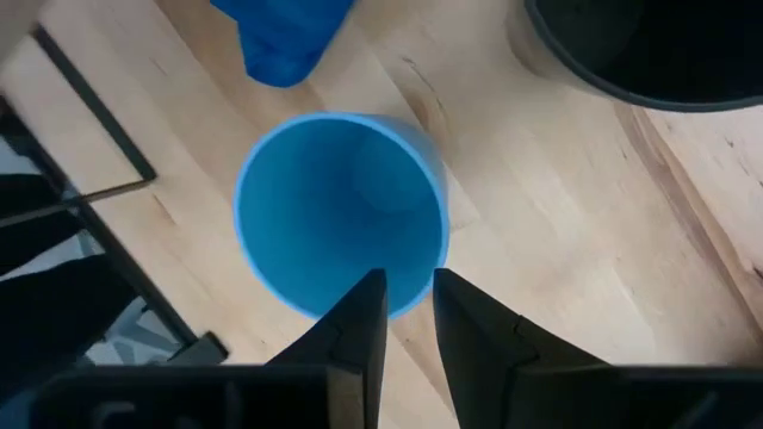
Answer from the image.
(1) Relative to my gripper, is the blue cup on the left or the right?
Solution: Left.
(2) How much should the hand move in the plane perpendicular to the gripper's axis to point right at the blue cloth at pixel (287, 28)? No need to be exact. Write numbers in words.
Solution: Six centimetres left; eight centimetres up.
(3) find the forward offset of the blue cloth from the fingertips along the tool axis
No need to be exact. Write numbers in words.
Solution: Thirteen centimetres.
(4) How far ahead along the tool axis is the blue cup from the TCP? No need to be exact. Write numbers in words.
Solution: Eleven centimetres.
